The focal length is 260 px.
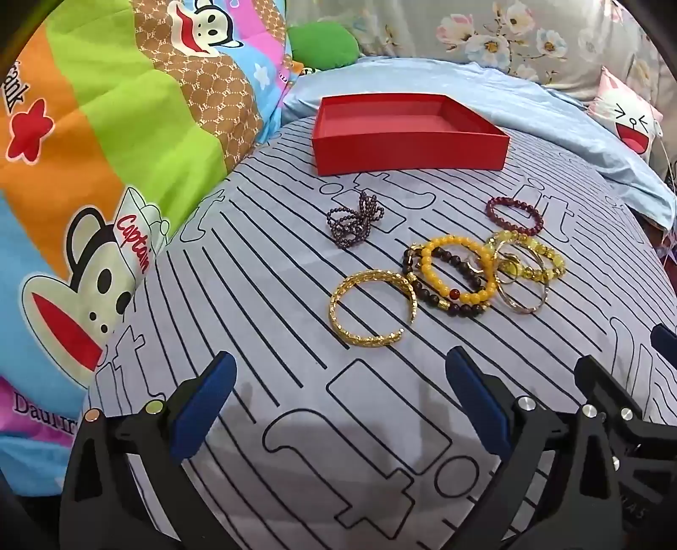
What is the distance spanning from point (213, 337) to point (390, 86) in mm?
608

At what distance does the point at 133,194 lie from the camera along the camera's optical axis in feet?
0.77

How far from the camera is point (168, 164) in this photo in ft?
0.87

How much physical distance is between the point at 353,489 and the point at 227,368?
0.296ft

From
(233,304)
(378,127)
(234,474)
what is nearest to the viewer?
(234,474)

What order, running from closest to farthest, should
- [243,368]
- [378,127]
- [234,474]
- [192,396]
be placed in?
[192,396] → [234,474] → [243,368] → [378,127]

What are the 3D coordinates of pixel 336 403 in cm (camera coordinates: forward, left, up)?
(13.6, 0.1, -7.3)

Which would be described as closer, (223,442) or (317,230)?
(223,442)

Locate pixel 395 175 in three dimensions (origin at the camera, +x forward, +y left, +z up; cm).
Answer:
(27.5, -6.5, 11.2)

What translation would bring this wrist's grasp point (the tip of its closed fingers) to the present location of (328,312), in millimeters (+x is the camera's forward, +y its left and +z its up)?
(46, 6, 9)

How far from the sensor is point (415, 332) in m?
0.16

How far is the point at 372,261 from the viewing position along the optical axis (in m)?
0.20

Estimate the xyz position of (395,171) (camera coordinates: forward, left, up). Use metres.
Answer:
(0.282, -0.067, 0.120)

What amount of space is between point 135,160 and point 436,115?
20.21 inches

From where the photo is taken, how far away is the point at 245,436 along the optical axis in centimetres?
12.4

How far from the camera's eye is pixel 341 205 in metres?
0.25

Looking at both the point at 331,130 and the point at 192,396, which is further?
the point at 331,130

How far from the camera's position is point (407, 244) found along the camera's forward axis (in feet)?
0.68

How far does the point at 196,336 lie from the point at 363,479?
150 mm

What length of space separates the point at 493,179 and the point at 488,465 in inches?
11.60

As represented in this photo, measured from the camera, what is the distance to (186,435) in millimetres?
63

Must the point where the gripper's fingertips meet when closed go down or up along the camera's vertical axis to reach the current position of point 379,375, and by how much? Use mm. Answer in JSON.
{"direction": "down", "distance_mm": 24}

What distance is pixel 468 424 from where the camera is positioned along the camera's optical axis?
4.53 inches

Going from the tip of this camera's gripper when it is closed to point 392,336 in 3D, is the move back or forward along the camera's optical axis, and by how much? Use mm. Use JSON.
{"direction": "forward", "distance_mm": 23}

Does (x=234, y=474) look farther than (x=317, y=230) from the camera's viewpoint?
No

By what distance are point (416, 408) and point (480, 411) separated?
5.8 cm

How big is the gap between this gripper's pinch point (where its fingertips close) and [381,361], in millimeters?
37
